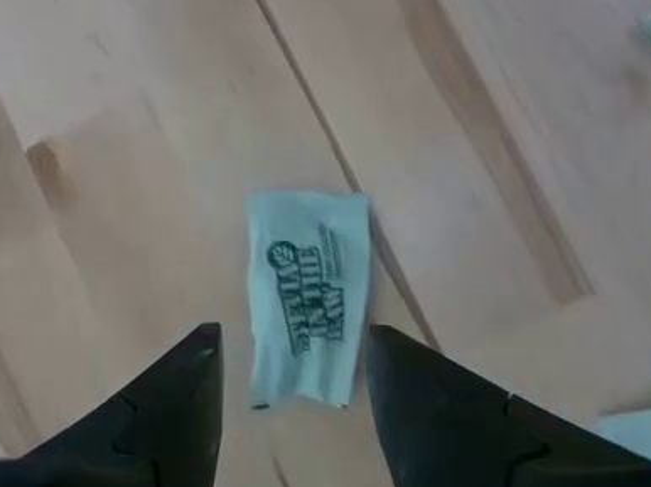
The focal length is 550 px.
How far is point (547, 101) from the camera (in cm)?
14.8
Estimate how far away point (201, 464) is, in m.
0.081
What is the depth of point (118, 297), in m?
0.165
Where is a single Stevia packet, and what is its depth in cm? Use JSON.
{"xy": [306, 295], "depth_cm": 15.0}
